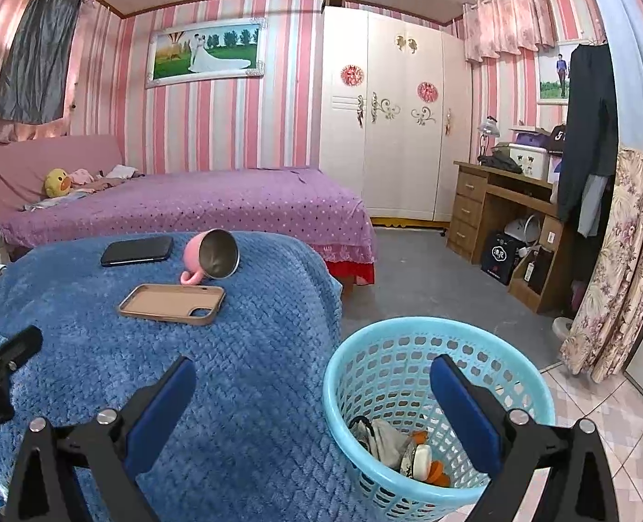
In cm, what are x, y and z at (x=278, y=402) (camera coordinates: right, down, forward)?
(-3.6, 12.1, 22.2)

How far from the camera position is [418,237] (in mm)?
2499

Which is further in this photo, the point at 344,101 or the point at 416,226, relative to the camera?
the point at 416,226

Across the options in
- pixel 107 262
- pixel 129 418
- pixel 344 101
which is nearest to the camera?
pixel 129 418

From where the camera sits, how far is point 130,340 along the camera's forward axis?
271 millimetres

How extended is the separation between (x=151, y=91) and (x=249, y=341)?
132.52 inches

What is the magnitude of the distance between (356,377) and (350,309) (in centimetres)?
99.2

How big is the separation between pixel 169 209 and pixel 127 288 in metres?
0.808

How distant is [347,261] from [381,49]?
7.211 ft

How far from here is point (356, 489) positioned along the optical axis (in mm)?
162

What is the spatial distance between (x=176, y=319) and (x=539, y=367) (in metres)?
1.318

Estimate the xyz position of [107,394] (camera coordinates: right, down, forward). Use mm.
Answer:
(-205, 126, 195)

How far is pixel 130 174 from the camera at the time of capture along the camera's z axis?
2409 mm

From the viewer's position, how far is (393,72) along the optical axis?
218.7 centimetres

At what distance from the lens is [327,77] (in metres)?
2.134

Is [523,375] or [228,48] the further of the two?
[228,48]

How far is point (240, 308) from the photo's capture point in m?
0.353

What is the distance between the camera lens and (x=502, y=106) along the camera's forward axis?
6.572 ft

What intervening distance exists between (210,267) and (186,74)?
3.048 metres

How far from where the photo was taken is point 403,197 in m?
2.654

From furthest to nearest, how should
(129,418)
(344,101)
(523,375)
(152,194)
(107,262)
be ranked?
(344,101) → (152,194) → (107,262) → (523,375) → (129,418)

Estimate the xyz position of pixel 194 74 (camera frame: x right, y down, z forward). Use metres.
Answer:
(-1.332, -2.025, 2.379)

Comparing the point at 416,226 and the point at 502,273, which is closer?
the point at 502,273
